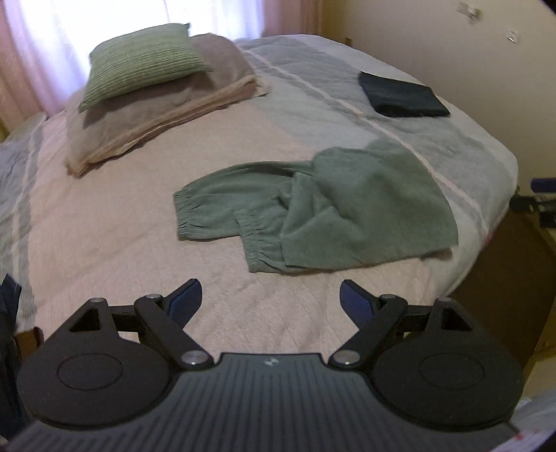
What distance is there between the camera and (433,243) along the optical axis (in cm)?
45.1

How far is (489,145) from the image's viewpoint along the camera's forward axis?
2.144ft

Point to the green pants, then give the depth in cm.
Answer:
(333,208), 49.7 cm

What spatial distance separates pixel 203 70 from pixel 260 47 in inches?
25.32

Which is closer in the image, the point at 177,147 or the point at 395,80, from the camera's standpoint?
the point at 177,147

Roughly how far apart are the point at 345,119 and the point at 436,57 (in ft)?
4.767

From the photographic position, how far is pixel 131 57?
57.7 centimetres

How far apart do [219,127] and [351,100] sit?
1.488 feet

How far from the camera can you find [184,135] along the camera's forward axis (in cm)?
70.8

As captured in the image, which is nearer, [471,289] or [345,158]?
[345,158]

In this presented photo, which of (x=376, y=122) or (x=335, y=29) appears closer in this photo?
(x=376, y=122)

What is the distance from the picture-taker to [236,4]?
1356 mm

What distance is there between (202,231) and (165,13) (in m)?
1.668

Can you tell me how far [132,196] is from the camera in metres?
0.575

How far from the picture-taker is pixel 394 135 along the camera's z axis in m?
0.667

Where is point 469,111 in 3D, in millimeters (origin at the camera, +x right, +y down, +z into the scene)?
(1404, -809, 1354)

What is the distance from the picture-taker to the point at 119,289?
42.9 cm

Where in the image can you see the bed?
(104, 222)

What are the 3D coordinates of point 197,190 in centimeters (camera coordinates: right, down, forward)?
(-17.5, -7.6, 57.1)
